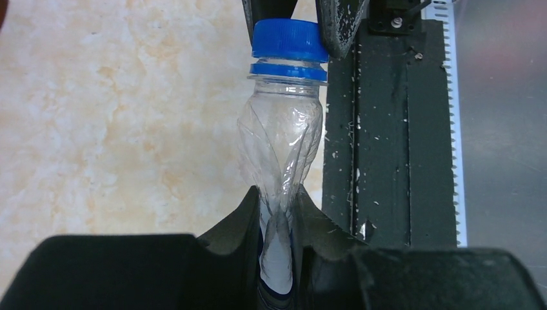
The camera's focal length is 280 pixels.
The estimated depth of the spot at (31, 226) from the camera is 30.4 cm.
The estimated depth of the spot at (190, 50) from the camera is 35.4 cm.
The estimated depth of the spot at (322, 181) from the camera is 32.7 cm.
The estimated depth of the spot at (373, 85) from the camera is 35.2 cm.
